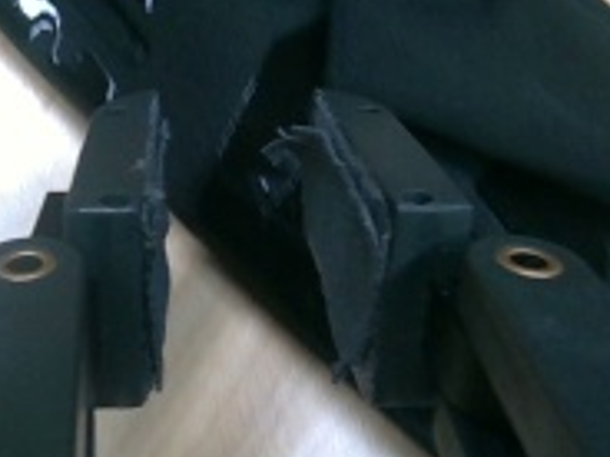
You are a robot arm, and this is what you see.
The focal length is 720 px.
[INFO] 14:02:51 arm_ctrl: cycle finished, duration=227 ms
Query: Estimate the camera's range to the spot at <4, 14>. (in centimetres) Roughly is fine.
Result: 12 cm
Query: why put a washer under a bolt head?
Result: It spreads the clamping load and helps protect the surface underneath.
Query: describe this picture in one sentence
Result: Two black gripper jaws with frayed dark pads are open above a dark, cloth-like item and a pale wood-look surface.
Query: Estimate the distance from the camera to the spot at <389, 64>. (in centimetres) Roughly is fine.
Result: 13 cm
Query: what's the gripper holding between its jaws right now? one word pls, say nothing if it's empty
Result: Nothing
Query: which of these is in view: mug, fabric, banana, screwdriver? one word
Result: Fabric
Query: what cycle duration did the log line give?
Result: 227 ms
